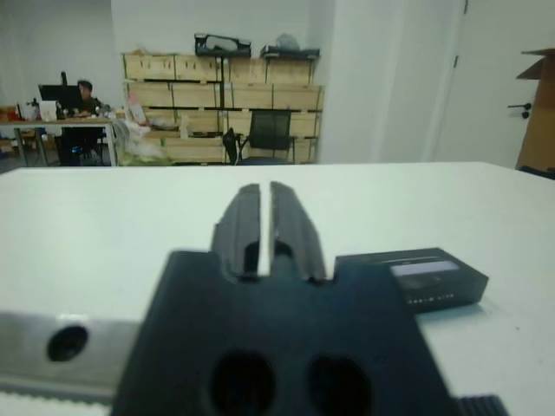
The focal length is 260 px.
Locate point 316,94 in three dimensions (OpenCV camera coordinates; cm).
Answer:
(58.1, -121.7, 272.0)

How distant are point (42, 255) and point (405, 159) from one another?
3016 millimetres

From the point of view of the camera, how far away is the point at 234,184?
56.1 cm

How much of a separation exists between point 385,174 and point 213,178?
0.431 metres

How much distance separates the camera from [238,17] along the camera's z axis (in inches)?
104.71

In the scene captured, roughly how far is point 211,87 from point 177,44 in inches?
22.47

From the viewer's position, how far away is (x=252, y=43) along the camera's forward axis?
8.952 ft

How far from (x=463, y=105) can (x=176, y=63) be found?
273.9 cm

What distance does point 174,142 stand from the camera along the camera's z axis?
8.556 ft

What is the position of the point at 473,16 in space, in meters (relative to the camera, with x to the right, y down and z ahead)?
(1.814, -1.658, 2.108)

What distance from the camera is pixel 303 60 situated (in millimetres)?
2665

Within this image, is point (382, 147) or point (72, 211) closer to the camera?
point (72, 211)

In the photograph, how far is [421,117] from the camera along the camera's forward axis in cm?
253.9

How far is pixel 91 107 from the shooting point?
9.705 ft

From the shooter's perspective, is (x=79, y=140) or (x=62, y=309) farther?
(x=79, y=140)

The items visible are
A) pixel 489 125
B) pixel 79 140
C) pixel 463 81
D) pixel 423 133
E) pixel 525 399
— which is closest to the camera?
pixel 525 399

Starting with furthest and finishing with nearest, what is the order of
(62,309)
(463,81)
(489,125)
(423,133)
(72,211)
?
(423,133), (463,81), (489,125), (72,211), (62,309)

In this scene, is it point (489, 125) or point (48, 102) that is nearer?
point (489, 125)

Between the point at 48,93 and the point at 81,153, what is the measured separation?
2.311 feet

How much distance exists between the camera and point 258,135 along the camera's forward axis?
2.504 meters

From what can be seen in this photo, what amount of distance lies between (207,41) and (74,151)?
204.7 centimetres

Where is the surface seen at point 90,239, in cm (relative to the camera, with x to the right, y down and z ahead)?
(-21.0, 3.7, 31.2)

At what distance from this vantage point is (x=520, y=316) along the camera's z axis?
0.648 ft
